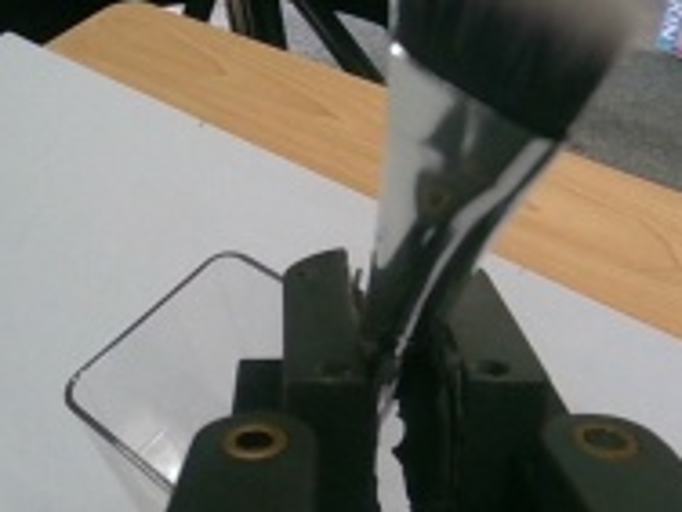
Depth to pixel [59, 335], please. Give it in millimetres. 338 mm
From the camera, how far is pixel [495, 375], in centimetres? 8.1 cm
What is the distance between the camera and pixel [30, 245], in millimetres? 381 mm
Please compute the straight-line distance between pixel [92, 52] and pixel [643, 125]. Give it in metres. 1.179 m
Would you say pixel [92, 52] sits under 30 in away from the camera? Yes
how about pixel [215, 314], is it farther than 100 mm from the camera Yes
